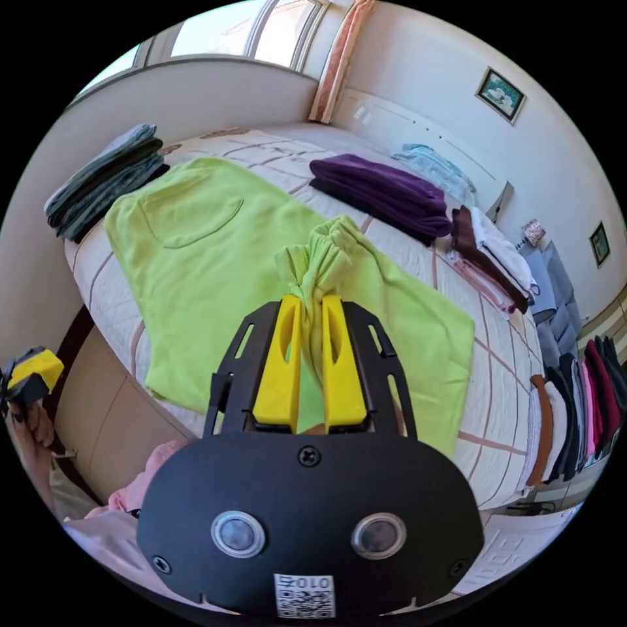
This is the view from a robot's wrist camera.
| point 446,352 camera depth | 23 centimeters. |
| more distant of point 219,440 / point 248,391 | Point 248,391. |
| depth at point 234,395 | 7 centimeters. |
| closest between point 351,177 and point 247,393 | Point 247,393. |
| point 433,259 depth | 38 centimeters. |
